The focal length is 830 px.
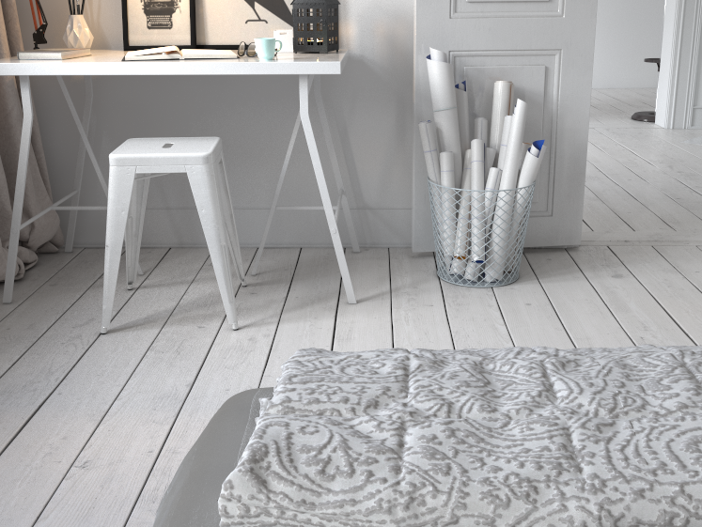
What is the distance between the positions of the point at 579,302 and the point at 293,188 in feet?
3.91

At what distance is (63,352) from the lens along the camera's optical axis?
237cm

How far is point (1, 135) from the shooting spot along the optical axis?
2.95 meters

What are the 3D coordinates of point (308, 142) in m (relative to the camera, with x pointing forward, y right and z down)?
(2.56, -0.13, -0.37)

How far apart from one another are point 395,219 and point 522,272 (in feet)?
1.86

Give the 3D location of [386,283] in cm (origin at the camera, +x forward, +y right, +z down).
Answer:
(291, 12, 7)

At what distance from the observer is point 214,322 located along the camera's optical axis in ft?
8.45

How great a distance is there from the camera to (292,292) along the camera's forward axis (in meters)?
2.82

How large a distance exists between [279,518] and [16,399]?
1.64m

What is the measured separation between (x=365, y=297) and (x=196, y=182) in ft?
2.30

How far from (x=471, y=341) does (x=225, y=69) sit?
3.54ft

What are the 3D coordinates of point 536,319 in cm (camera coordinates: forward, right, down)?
(257, 57, 17)

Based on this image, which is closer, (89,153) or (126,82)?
(89,153)

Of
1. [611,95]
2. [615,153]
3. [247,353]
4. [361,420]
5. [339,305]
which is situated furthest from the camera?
[611,95]

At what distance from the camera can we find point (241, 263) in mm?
2858

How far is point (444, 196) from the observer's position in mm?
2783

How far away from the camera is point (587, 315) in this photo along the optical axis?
2.60 m

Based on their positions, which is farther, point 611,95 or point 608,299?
point 611,95

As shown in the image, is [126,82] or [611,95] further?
[611,95]

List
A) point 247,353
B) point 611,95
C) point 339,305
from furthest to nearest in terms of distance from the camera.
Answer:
point 611,95 → point 339,305 → point 247,353

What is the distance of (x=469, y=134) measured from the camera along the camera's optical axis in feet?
9.75

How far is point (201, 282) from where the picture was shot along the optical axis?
9.63 ft

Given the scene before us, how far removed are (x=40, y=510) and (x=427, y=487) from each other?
1.23m
